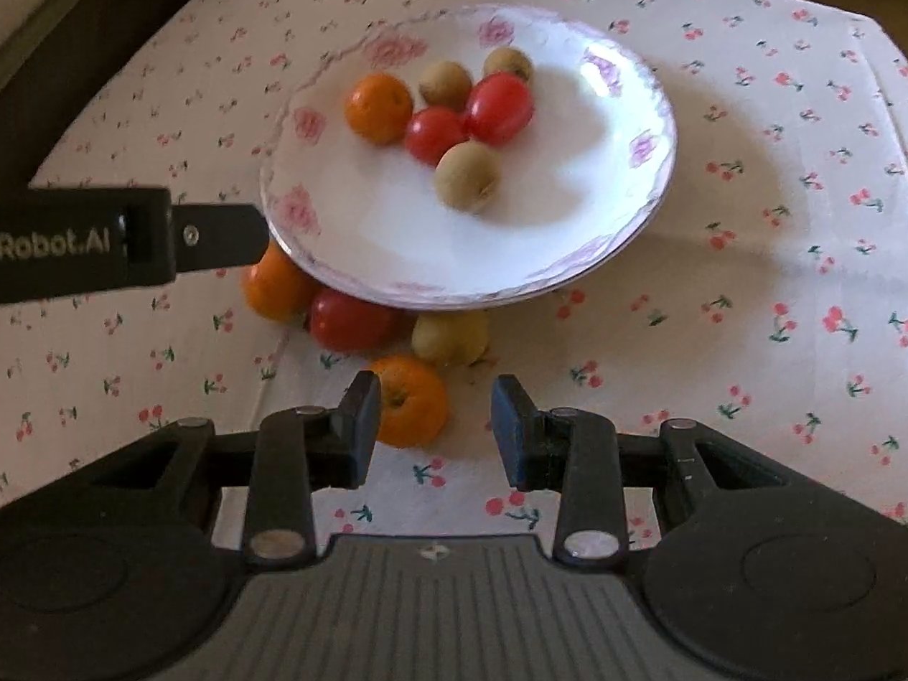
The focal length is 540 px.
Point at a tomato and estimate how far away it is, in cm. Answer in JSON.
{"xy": [354, 320], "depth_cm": 19.7}
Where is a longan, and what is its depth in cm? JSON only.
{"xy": [451, 336], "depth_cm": 18.9}
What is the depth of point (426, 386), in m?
0.183
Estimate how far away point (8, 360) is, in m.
0.236
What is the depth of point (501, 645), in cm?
4.2
